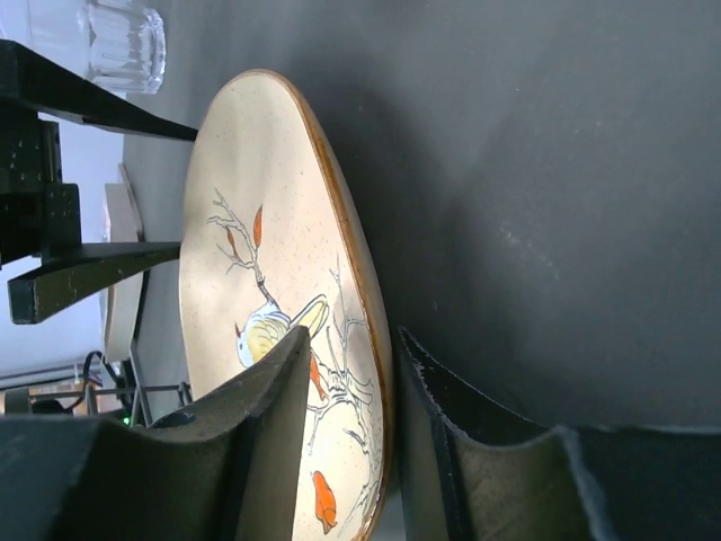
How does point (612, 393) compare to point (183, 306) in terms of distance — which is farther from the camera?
point (183, 306)

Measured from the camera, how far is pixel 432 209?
133 millimetres

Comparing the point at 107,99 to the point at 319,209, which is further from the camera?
the point at 107,99

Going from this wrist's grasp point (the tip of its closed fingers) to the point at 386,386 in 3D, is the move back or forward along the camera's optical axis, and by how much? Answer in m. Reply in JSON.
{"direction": "back", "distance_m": 0.025}

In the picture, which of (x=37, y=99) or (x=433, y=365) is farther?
(x=37, y=99)

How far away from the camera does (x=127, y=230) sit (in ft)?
1.568

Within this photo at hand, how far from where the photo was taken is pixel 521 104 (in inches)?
4.19

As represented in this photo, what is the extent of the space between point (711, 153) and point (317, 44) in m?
0.146

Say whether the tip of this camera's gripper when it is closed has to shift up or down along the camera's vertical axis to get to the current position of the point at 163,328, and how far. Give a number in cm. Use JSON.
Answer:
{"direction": "down", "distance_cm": 3.4}

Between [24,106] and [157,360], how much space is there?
1.095 ft

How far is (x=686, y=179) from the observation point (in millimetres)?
80

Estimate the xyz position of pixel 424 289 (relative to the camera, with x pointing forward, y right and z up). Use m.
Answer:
(0.138, 0.020, -0.005)

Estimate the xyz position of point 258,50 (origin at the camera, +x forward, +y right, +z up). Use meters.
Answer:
(0.220, -0.051, 0.113)

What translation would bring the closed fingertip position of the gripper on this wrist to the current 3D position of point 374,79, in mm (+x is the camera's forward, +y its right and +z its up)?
(1, 9, 87)

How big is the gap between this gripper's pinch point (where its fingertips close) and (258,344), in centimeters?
8.9

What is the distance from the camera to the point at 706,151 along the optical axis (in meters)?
0.078

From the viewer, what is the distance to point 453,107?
123mm

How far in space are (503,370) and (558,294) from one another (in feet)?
0.087

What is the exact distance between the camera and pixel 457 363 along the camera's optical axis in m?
0.129

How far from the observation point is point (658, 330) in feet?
0.282

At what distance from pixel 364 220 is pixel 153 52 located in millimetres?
310

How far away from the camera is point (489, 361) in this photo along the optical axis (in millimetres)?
120

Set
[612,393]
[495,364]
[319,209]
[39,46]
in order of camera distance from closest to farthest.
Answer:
[612,393] < [495,364] < [319,209] < [39,46]

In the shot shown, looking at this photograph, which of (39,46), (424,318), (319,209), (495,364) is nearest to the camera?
(495,364)

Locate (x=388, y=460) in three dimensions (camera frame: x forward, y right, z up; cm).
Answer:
(12.5, 0.8, -5.3)

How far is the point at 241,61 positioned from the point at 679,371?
24.0cm

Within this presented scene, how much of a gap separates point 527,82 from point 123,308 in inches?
19.93
